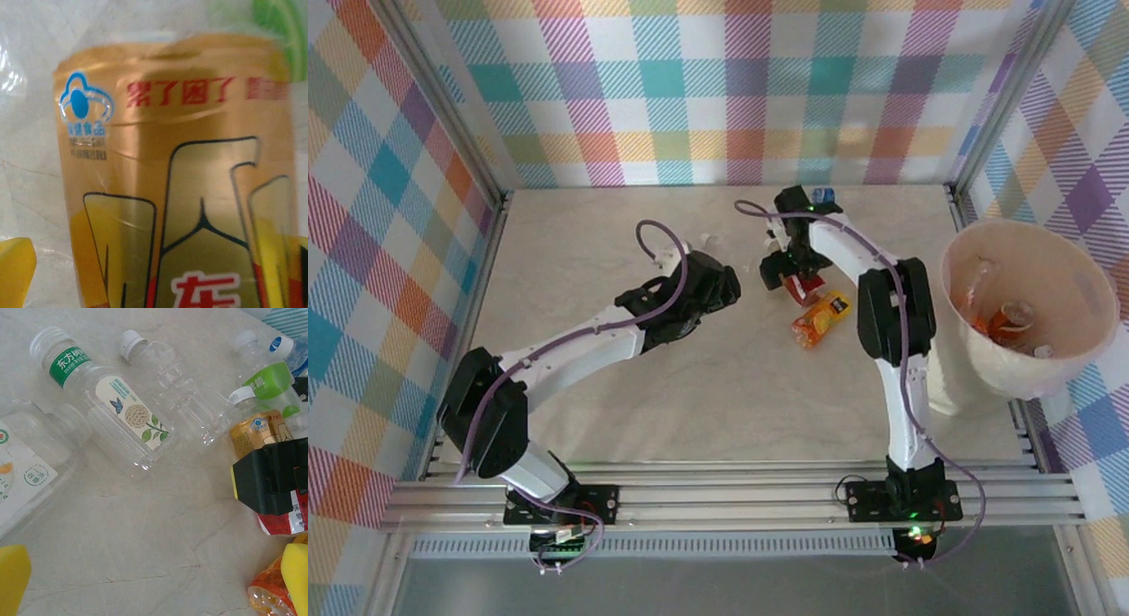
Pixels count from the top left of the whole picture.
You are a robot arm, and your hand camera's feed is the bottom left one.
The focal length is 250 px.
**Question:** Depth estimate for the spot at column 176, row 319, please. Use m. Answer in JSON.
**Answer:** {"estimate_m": 0.366}

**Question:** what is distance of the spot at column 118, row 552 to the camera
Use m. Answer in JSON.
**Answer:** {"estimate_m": 0.241}

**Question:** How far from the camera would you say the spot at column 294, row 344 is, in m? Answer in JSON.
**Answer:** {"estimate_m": 0.388}

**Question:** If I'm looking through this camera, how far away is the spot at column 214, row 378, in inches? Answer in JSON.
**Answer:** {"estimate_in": 14.2}

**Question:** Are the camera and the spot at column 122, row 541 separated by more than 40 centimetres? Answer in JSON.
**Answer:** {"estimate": false}

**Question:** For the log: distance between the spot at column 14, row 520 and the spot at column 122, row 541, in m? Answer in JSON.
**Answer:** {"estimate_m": 0.106}

